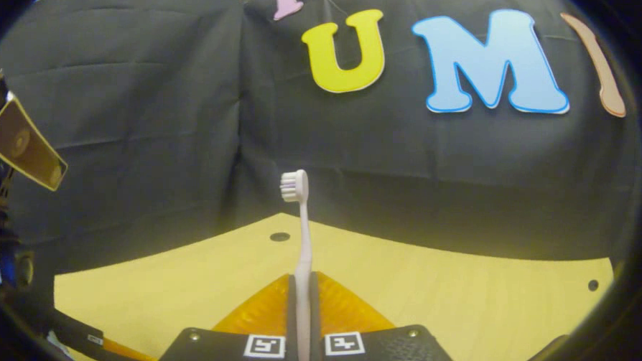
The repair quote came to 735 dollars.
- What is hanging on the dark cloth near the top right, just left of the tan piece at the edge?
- It is a large light blue letter M.
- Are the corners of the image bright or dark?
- Dark, with black rounded edges
- Can you tell how far the toothbrush at column 306, row 262 is from the camera? Round it.
- It's about 15 cm away.
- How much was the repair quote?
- 735 dollars
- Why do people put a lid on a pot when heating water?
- A lid traps heat and steam, so the water boils sooner.
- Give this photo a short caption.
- Gripper holding a toothbrush upright
